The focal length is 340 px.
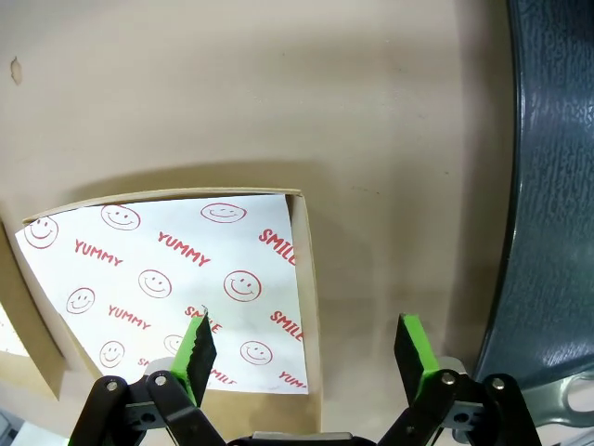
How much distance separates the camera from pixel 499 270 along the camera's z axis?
141 mm

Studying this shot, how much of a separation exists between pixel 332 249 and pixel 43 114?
0.16 metres

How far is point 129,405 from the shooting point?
0.08 meters

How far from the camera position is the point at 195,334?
118mm

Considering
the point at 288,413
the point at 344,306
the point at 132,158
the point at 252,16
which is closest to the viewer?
the point at 252,16

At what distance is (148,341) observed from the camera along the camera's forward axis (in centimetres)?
17.8

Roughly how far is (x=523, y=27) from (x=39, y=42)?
8.76 inches

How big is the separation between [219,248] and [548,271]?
0.16m

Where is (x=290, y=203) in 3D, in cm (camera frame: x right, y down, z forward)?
(-0.3, -1.1, 13.7)

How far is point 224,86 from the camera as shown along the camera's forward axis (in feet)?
0.40

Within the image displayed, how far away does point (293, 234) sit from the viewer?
14.5cm

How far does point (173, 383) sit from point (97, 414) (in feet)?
0.09

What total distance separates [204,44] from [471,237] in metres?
0.14

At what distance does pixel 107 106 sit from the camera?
0.13 m

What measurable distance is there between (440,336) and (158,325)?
154 mm

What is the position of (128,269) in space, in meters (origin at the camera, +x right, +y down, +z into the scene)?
(-0.082, 0.019, 0.148)

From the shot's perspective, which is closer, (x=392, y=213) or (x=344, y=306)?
(x=392, y=213)

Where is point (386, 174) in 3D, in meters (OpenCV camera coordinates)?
(0.036, -0.023, 0.131)

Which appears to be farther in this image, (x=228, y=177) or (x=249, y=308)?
(x=249, y=308)

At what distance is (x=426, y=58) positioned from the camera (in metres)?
0.11

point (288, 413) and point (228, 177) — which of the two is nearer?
point (228, 177)

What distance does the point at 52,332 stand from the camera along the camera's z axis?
192 mm

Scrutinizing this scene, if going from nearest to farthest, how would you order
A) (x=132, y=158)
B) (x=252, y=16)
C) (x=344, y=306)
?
1. (x=252, y=16)
2. (x=132, y=158)
3. (x=344, y=306)
